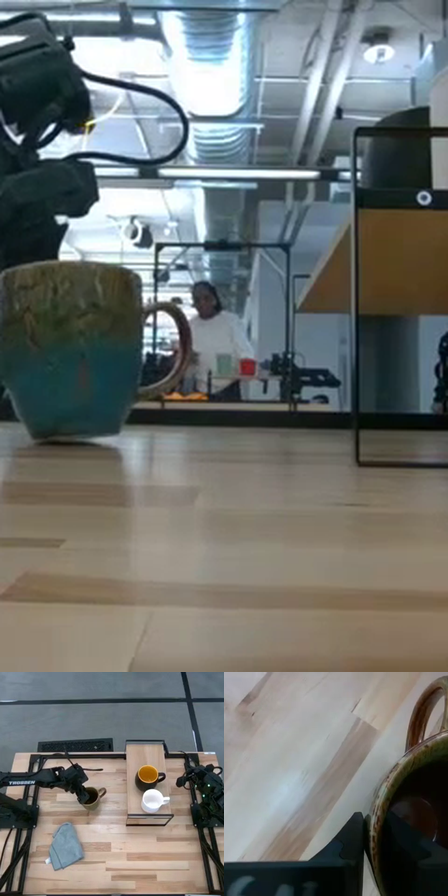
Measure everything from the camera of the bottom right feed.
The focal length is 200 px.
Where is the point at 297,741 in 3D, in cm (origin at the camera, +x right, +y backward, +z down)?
(-3.8, -20.2, -4.2)

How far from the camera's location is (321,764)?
0.20 m

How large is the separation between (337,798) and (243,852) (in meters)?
0.09

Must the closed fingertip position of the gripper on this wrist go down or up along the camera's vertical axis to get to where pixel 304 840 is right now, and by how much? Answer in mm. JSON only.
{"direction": "down", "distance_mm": 32}

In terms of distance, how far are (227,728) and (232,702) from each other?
0.03 metres

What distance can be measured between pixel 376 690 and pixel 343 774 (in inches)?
4.04

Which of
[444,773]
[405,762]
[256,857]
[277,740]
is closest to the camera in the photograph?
[405,762]

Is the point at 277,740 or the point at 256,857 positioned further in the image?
the point at 277,740

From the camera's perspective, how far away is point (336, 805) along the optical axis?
0.19 m

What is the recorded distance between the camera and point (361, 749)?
206 mm

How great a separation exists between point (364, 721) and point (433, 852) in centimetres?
17.5

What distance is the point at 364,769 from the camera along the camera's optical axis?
202 millimetres

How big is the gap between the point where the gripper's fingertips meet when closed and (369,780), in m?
0.10

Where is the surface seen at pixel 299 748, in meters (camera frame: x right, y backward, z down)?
(-0.035, -0.201, -0.035)

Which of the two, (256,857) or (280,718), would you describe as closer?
(256,857)

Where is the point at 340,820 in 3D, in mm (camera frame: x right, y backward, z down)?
(5, -191, 34)

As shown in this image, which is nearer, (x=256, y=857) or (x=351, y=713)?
(x=256, y=857)

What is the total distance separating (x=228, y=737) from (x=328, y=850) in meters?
0.18

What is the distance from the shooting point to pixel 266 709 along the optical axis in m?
0.20

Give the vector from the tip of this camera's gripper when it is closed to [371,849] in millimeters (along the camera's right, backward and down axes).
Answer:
(-5, 27, 7)

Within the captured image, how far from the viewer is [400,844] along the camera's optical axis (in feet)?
0.23

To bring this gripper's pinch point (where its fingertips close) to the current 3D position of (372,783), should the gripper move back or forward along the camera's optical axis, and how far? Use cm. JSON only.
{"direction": "forward", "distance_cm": 9.2}

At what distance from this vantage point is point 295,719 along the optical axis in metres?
0.21

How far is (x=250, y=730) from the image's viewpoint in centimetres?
20.1

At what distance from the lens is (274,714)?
205 mm

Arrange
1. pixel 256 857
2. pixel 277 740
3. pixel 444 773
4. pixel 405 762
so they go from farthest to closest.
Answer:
pixel 277 740 > pixel 256 857 > pixel 444 773 > pixel 405 762

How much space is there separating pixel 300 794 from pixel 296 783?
0.01 metres
